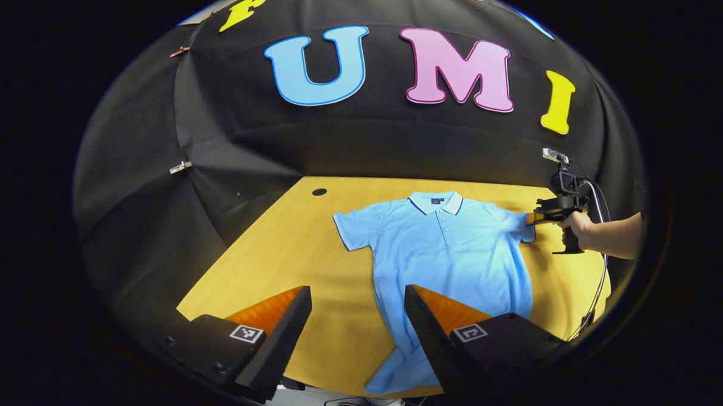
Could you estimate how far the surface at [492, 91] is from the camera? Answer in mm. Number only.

373

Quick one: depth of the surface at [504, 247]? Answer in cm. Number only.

33.7

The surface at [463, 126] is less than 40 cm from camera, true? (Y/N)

N.

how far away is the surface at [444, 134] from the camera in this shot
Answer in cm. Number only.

51.7

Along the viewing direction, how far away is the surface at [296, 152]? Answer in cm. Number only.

65.2

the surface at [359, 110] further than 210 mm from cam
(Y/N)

Y.

